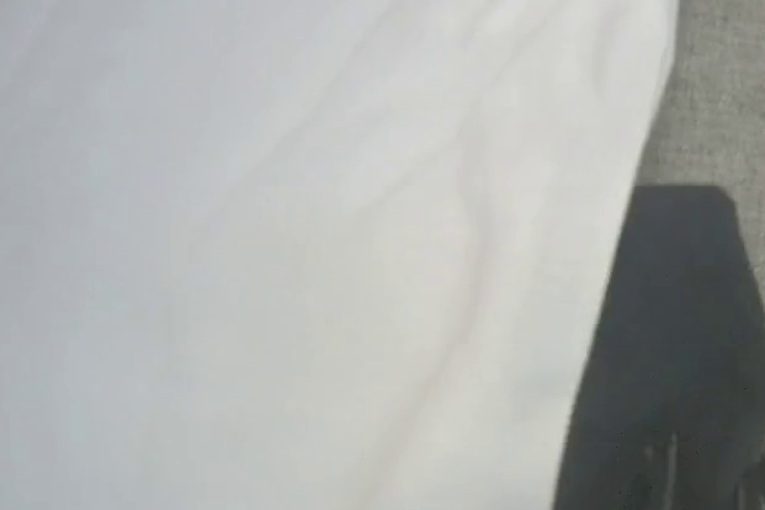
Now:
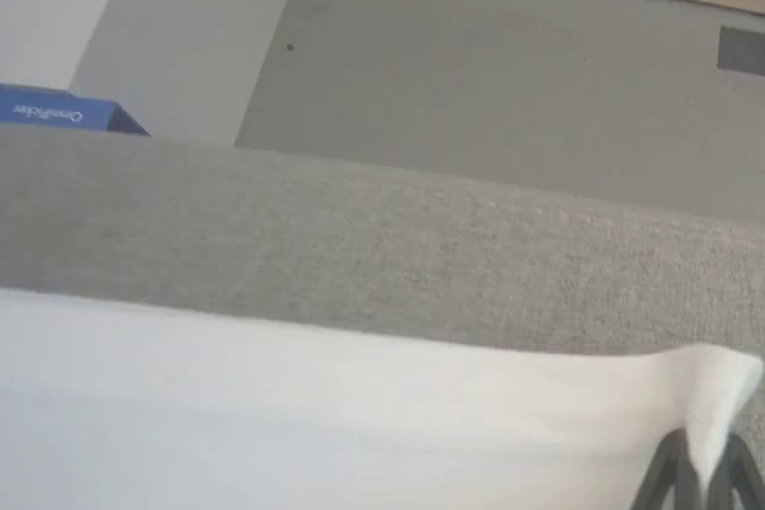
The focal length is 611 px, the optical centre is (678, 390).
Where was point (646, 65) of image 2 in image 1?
out of view
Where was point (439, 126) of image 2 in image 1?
out of view
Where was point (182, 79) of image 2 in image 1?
out of view
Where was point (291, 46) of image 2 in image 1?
out of view
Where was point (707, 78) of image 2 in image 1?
out of view
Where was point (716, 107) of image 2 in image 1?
out of view
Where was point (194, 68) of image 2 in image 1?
out of view
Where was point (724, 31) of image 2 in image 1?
out of view
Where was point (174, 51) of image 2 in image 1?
out of view
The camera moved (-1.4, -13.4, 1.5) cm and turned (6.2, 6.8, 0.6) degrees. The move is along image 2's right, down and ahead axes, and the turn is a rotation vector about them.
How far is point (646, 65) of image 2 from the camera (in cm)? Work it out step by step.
Same point in image 1: out of view, so can't triangulate
Depth by eye ≈ 58.7 cm
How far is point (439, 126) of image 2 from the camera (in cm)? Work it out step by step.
Same point in image 1: out of view, so can't triangulate
Depth by eye ≈ 55.2 cm
